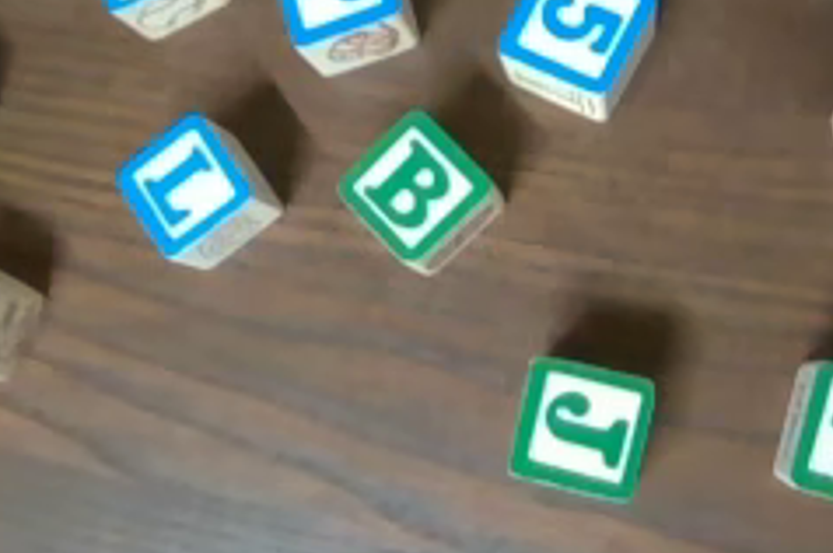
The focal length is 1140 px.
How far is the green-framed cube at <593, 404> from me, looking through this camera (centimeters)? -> ~27.4 cm
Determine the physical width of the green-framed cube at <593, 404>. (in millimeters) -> ~30 mm
